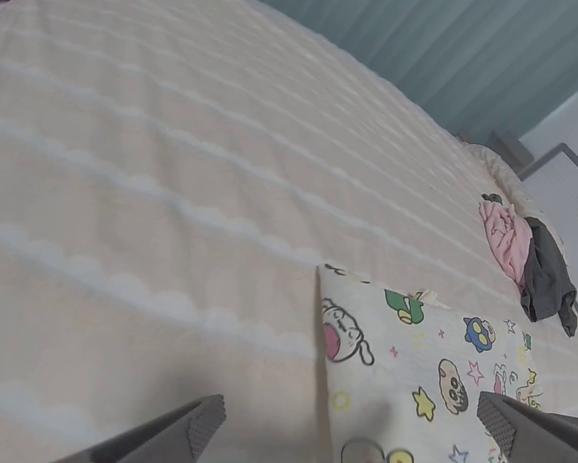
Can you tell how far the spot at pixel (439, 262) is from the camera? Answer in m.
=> 0.331
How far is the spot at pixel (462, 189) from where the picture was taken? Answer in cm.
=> 62.7
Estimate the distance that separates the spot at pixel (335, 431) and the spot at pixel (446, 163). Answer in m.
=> 0.792
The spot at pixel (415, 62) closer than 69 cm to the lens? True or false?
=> False.
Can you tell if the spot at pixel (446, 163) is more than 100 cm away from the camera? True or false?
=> False.
